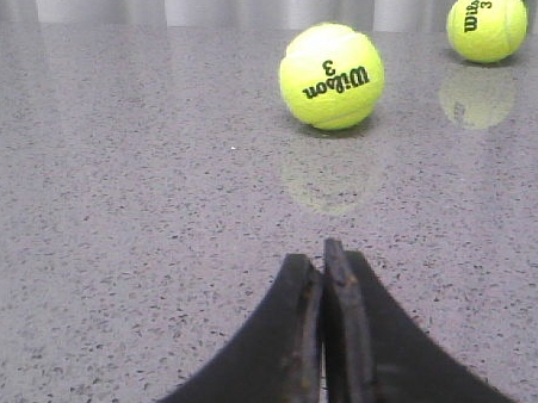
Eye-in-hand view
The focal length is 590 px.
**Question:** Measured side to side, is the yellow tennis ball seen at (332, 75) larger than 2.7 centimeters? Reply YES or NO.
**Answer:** YES

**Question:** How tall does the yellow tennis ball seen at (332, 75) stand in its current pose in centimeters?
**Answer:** I'd say 6.4 centimeters.

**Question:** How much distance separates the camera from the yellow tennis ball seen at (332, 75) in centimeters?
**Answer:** Roughly 34.2 centimeters from the viewpoint.

